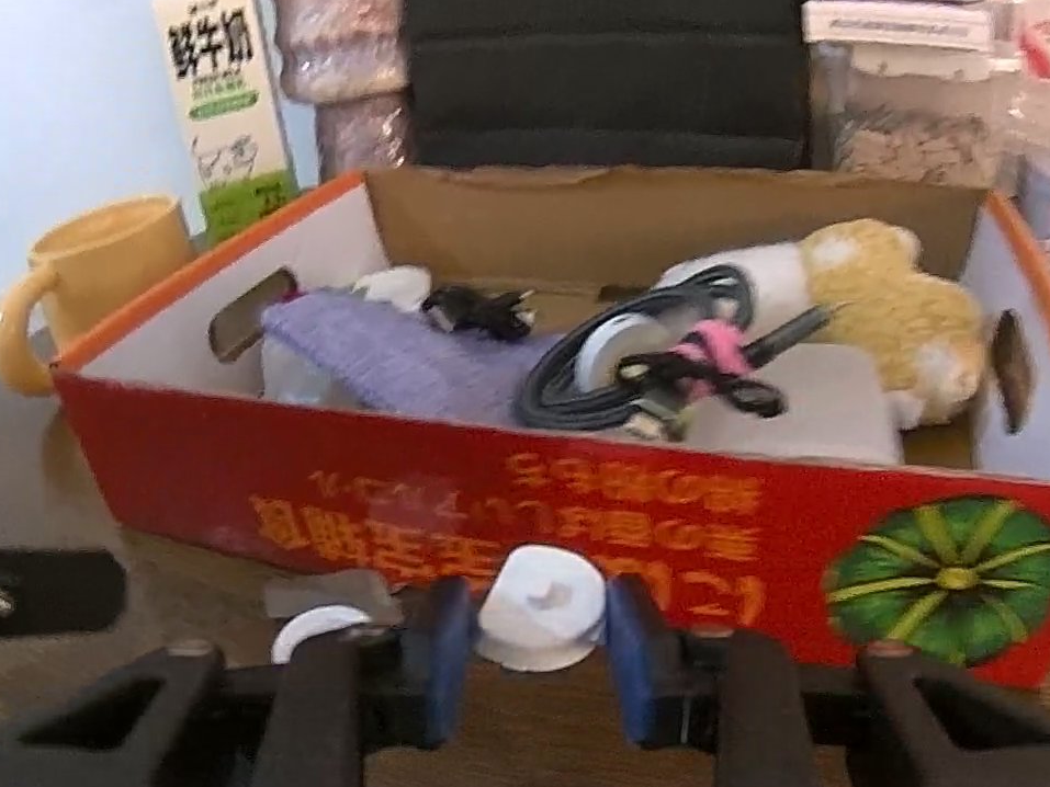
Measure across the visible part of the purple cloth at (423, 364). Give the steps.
Actual size: about 9.4 cm
Edge pixels: (263, 329), (519, 386)
Size in the image = sqrt((519 - 263)^2 + (386 - 329)^2) = 262 px
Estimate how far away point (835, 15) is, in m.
0.363
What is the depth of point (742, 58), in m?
0.431
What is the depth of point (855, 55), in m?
0.388
